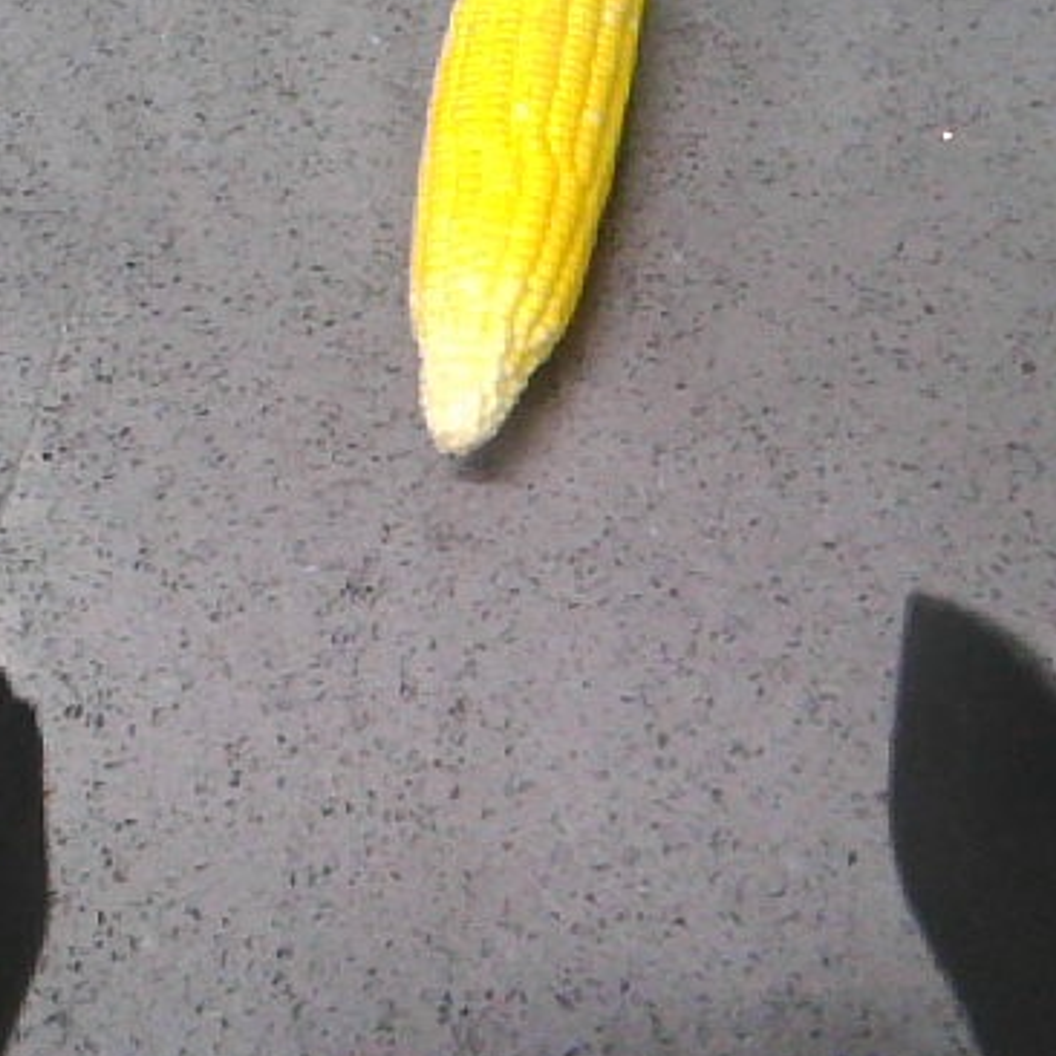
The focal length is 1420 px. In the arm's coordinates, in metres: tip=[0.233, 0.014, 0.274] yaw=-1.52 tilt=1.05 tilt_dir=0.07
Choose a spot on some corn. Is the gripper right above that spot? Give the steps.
Corn: at (526, 113)
Going straight down, the gripper lands: below the image
Gap right in the image ≈ 0.010 m
Gap up in the image ≈ 0.214 m
Image right, in the arm's axes = (cos(yaw), sin(yaw)) = (cos(-1.52), sin(-1.52)) = (0.051, -0.999)
Image up, in the arm's axes = (-sin(yaw), cos(yaw)) = (0.999, 0.051)
Move = gap right × image right + gap up × image up = 0.010 × (0.051, -0.999) + 0.214 × (0.999, 0.051) = (0.214, 0.001) m
Target = tip + move = (0.233, 0.014) + (0.214, 0.001) = (0.447, 0.015) m
Distance to move = √(0.214² + 0.001²) = 0.214 m
Lined up (within 0.02 m)? 0.214 ≥ 0.02, so no
